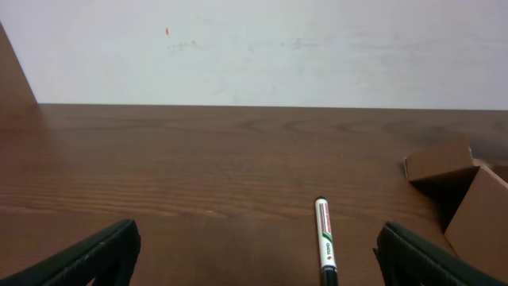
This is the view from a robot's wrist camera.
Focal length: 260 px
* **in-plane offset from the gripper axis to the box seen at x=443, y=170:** Right 22.1 cm and down 8.8 cm.
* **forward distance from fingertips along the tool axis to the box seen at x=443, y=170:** 18.6 cm.
